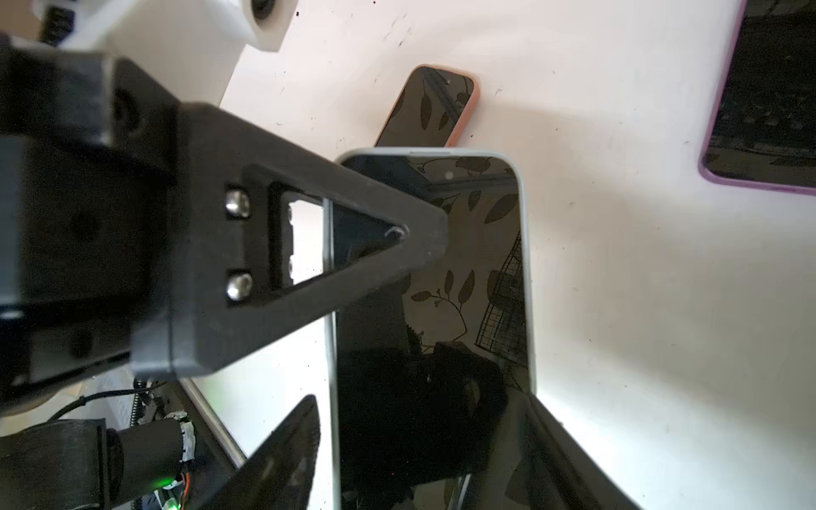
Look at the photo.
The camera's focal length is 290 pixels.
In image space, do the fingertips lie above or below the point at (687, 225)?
below
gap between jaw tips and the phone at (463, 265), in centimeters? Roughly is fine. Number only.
5
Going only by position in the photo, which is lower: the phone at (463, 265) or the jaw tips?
the jaw tips
